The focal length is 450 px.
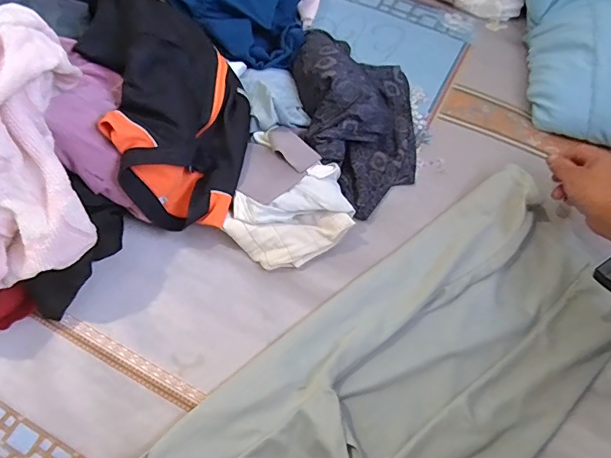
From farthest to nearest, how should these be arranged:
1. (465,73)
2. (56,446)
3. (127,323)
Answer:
(465,73) > (127,323) > (56,446)

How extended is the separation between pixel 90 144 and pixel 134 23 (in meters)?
0.18

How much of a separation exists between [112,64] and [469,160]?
51.0 centimetres

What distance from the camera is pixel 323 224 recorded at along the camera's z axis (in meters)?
0.57

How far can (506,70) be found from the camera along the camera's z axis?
2.469ft

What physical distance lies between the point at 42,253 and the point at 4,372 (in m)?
0.17

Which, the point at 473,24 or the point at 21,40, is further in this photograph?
the point at 473,24

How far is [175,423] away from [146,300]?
0.15m

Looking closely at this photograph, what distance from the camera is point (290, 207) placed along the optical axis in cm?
56.6

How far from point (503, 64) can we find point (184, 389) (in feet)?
2.30

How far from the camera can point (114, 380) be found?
1.668 ft

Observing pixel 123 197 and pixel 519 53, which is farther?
pixel 519 53

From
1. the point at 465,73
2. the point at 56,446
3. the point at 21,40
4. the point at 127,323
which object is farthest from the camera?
the point at 465,73

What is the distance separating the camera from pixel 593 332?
0.55 metres

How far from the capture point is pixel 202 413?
47.6 cm

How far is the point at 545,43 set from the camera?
730mm

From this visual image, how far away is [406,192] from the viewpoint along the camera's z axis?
0.63m

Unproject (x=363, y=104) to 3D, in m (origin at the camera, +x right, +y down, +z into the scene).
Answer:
(0.078, -0.166, 0.613)

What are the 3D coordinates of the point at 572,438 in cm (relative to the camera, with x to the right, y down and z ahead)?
(29.5, 23.1, 50.3)

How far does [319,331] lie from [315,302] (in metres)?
0.04

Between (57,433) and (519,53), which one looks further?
(519,53)

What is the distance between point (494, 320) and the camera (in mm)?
565

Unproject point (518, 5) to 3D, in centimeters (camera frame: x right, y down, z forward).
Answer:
(37.0, -38.7, 80.2)
